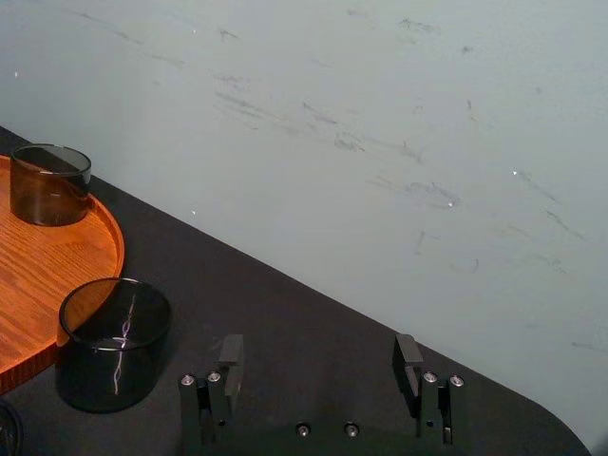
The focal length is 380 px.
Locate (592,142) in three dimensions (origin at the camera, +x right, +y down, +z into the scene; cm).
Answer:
(24.2, -7.8, 31.3)

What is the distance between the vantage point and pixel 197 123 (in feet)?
1.38

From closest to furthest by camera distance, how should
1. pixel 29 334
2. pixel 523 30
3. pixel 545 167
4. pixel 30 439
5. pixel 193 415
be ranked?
1. pixel 193 415
2. pixel 30 439
3. pixel 29 334
4. pixel 523 30
5. pixel 545 167

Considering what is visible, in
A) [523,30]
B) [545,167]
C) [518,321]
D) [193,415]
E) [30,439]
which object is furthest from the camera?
[518,321]

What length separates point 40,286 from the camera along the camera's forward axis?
29.3cm

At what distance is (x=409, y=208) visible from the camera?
1.242ft

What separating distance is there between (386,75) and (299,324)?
25.1 centimetres

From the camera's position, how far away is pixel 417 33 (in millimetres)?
328

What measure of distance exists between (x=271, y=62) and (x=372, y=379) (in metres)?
0.32

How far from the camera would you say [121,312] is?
271 millimetres

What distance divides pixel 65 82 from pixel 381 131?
389 mm

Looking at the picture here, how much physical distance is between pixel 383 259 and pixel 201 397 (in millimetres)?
286

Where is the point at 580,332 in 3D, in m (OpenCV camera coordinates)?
(0.269, 0.097, 0.363)

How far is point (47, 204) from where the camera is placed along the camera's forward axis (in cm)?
34.9

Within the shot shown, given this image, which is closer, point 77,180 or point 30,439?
point 30,439

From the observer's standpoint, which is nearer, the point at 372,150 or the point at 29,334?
the point at 29,334

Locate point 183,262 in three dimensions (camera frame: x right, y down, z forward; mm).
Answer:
(-128, 30, 390)

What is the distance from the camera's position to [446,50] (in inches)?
12.83

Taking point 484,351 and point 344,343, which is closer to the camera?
point 344,343

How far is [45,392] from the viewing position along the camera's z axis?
0.23 meters

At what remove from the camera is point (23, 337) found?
9.90 inches

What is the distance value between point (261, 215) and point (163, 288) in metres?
0.14

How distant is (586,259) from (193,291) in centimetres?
36.9
